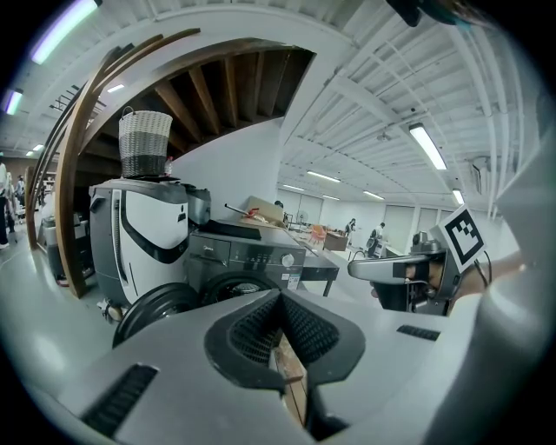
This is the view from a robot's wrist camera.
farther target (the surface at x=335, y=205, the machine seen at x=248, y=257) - the surface at x=335, y=205
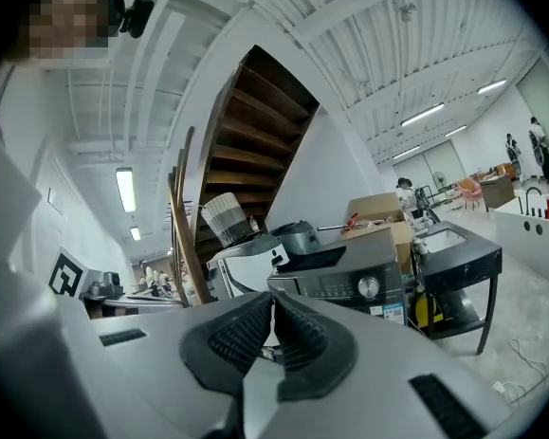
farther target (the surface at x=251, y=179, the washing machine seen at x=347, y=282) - the surface at x=251, y=179
